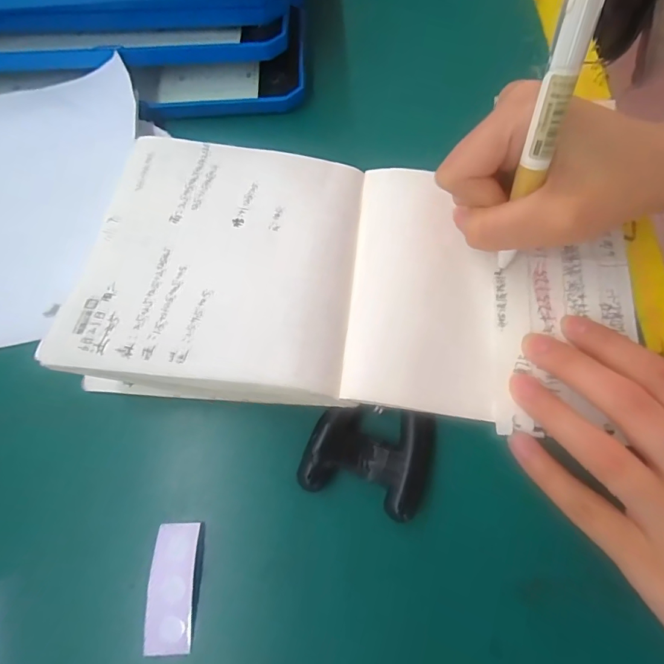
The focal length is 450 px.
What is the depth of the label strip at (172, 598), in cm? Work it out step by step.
Edge pixels: (176, 523), (165, 656)
Actual size ≈ 5.4 cm
Size in the image = √((176 − 165)² + (656 − 523)²) = 133 px
Depth = focal length × actual size / size in the image = 450 × 5.4 / 133 = 18.3 cm
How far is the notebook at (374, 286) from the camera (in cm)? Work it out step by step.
Edge pixels: (77, 282), (638, 339)
Actual size ≈ 26.1 cm
Size in the image = √((638 − 77)² + (339 − 282)²) = 564 px
Depth = focal length × actual size / size in the image = 450 × 26.1 / 564 = 20.8 cm
